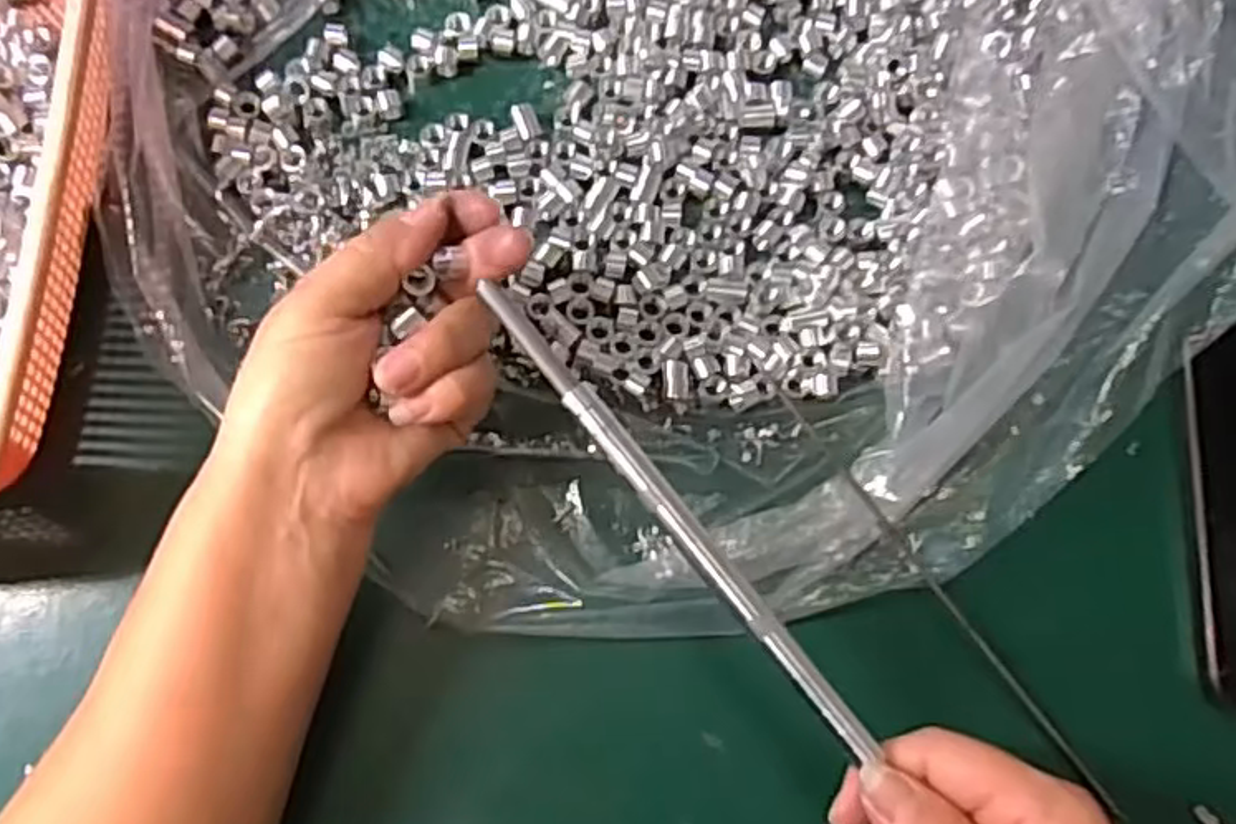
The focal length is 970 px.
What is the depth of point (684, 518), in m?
0.330
